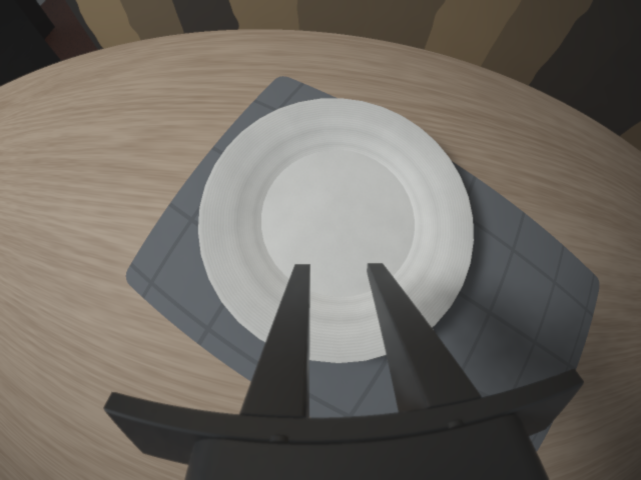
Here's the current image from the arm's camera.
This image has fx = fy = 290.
Given the point at (295, 76) and the point at (393, 219), the farther one from the lens is the point at (295, 76).
The point at (352, 133) sits 21 centimeters from the camera.
The point at (206, 121) and the point at (518, 325) differ in depth, and the closer of them is the point at (518, 325).
The distance separating the plate at (335, 220) and the point at (352, 133) is roughly 7 centimeters.
The 3D distance between the point at (295, 76) and the point at (206, 121) comes to 9 centimeters.
Measured from the camera, the plate at (335, 220) is 20 centimeters away.
Between the point at (577, 245) and the point at (253, 0), the one more in the foreground is the point at (577, 245).
